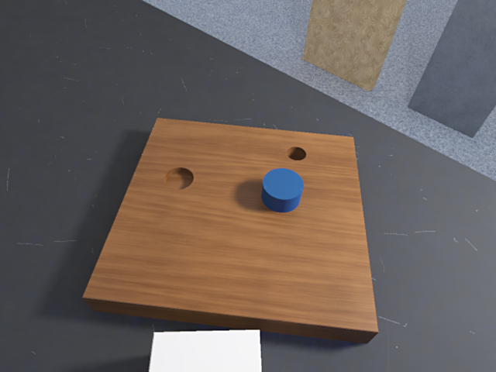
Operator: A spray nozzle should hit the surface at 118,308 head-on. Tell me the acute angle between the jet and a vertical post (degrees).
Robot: 90 deg
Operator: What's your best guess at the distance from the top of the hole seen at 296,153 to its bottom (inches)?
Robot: 0.6in
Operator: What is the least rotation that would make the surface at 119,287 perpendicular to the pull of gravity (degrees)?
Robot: 0 deg
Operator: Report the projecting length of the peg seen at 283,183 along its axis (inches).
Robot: 0.7in
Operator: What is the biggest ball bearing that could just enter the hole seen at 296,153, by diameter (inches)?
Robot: 0.8in
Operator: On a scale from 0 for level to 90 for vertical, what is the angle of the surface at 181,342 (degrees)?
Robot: 0 deg
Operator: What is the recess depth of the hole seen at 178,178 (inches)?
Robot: 0.3in
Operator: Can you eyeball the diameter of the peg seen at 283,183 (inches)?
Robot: 1.4in
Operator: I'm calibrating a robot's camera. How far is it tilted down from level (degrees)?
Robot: 50 deg
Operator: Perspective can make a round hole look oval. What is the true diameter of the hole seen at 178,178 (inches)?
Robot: 1.1in
